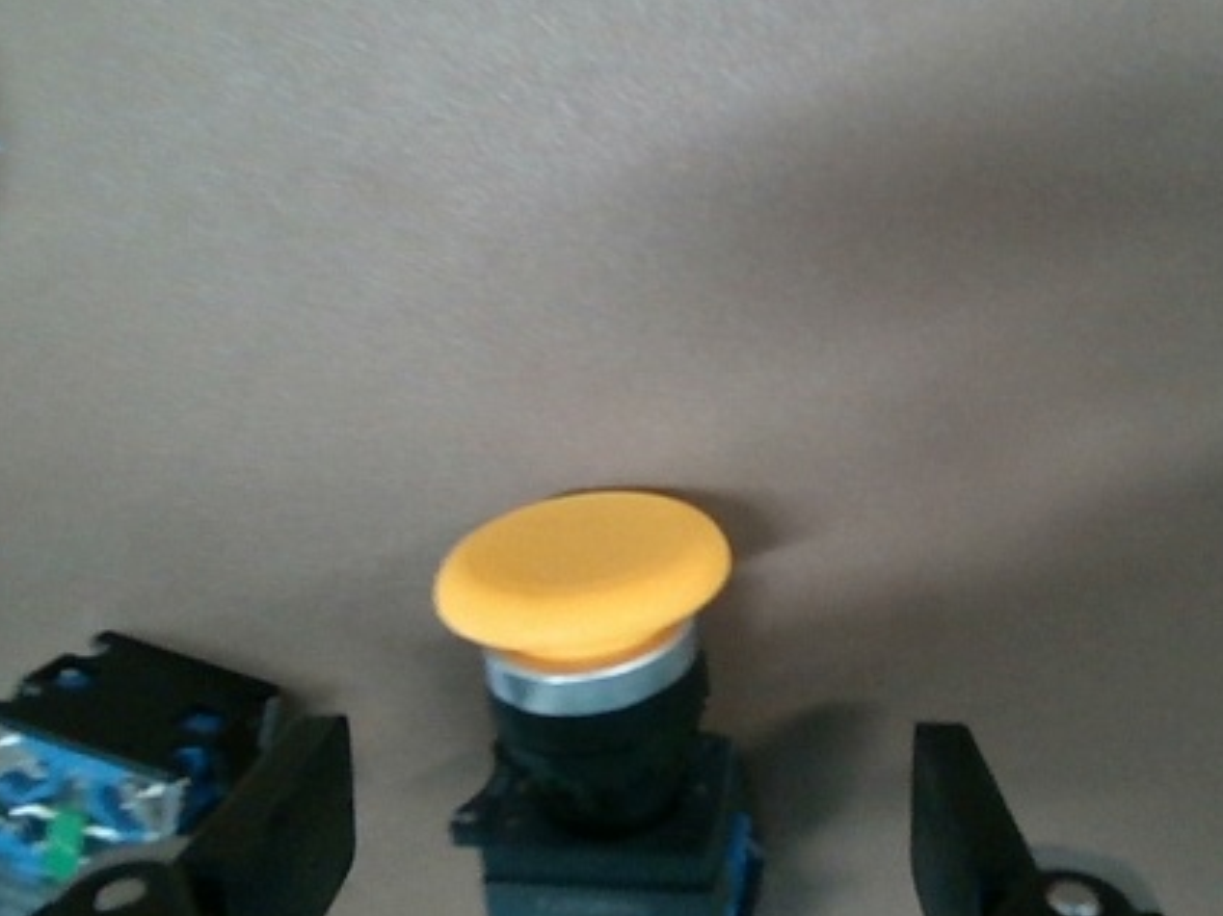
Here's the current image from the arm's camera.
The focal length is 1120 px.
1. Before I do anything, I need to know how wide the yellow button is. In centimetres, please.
3.8 centimeters.
